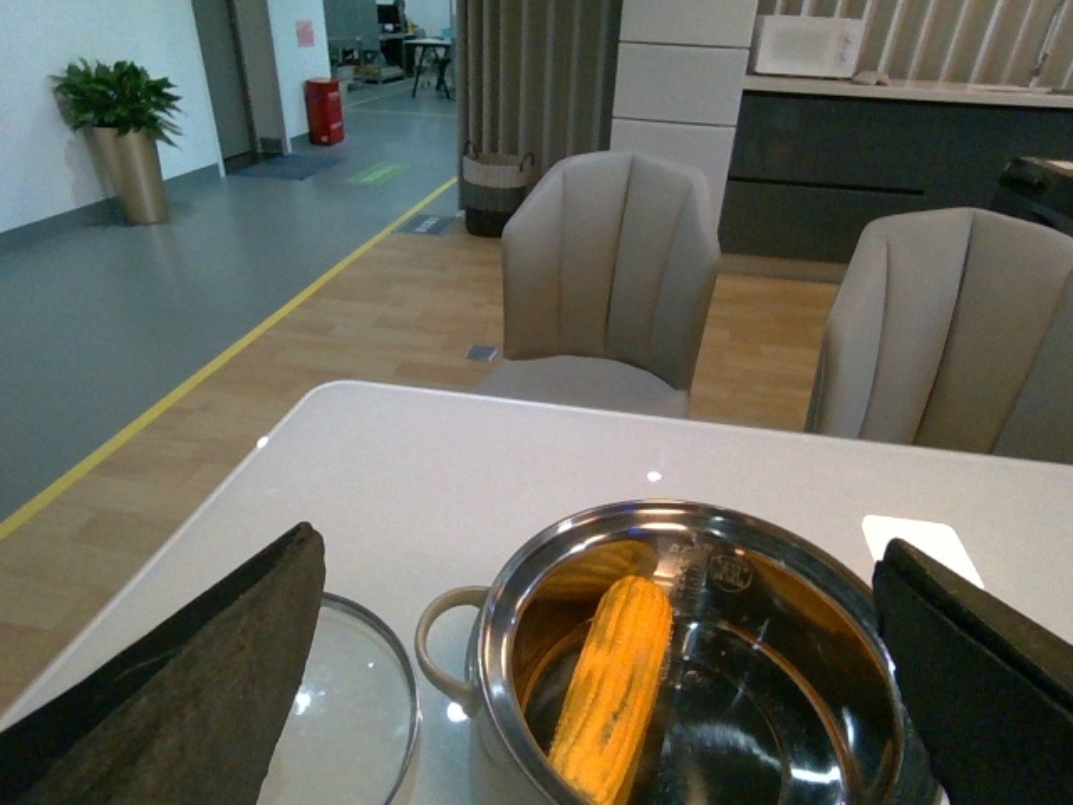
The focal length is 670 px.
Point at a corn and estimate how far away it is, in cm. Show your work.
Location: (612, 688)
Opposite edges: (572, 678), (654, 701)
Apparent size = √((654 - 572)² + (701 - 678)²) = 85 px
Real size ≈ 4.8 cm
Depth = focal length · real size / apparent size = 670 · 4.8 / 85 = 37.8 cm
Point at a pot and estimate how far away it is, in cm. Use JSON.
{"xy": [780, 708], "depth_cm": 42.2}
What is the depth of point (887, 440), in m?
1.179
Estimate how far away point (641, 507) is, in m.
0.450
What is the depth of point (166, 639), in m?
0.072
